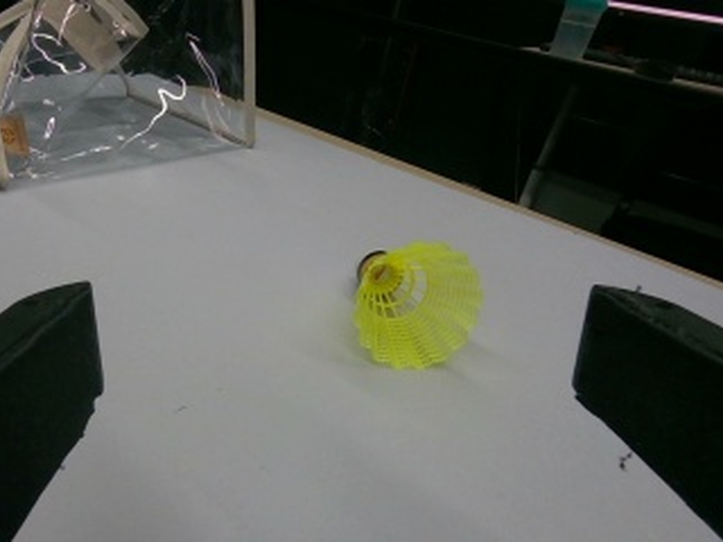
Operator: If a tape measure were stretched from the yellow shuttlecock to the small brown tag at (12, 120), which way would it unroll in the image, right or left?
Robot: Left
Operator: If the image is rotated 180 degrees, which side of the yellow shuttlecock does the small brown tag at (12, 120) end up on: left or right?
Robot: Right
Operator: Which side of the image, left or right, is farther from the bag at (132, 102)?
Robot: Right
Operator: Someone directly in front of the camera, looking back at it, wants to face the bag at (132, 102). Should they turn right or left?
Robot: Right
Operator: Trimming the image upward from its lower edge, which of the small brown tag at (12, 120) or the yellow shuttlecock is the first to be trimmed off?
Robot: The yellow shuttlecock
